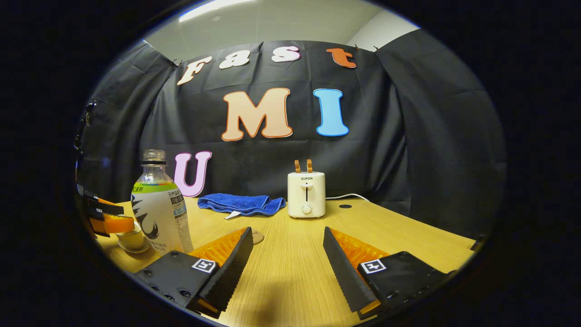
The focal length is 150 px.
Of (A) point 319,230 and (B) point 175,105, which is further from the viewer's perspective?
(B) point 175,105

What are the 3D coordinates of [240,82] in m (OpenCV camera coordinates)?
(-0.302, -0.571, 0.696)

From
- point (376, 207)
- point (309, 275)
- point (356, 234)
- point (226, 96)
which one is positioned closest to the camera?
point (309, 275)

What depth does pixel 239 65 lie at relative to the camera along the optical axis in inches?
27.41

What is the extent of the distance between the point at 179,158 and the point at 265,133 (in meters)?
0.62

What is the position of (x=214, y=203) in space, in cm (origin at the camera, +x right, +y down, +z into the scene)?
(-31.7, 17.0, 52.4)

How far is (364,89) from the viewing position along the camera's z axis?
70.4cm

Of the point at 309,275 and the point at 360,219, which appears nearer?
the point at 309,275

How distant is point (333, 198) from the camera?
0.72m

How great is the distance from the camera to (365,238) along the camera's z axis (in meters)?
0.29

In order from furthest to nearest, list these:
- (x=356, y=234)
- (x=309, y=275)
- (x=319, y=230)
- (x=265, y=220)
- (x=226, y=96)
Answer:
(x=226, y=96) → (x=265, y=220) → (x=319, y=230) → (x=356, y=234) → (x=309, y=275)

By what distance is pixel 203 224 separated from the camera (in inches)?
14.17

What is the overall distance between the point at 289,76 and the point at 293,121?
1.127 feet

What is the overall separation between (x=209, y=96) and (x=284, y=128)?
0.55m

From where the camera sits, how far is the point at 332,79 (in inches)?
27.67

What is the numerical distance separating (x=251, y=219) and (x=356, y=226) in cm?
33.9

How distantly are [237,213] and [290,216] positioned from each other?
0.623 feet

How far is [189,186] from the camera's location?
0.71m

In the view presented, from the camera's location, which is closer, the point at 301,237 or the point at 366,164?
the point at 301,237

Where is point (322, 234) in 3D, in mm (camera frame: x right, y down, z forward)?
(83, 201, 340)

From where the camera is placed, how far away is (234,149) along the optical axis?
2.387 ft

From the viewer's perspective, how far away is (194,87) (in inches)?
28.14

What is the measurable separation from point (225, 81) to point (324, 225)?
1.00 metres
